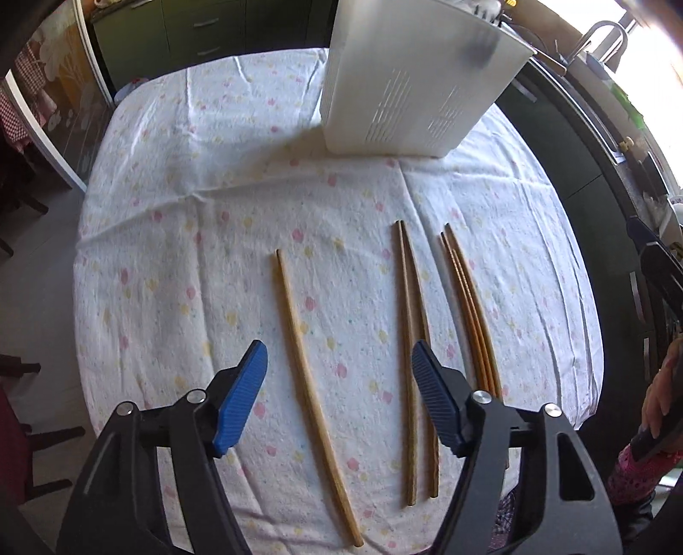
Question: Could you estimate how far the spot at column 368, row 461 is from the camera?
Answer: 15.1 centimeters

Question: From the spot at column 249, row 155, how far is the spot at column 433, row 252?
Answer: 17.6 centimeters

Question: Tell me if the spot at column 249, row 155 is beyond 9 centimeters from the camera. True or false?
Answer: true

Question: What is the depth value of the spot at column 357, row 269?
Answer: 18.9 centimeters

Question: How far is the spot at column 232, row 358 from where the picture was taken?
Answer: 15.6 centimeters

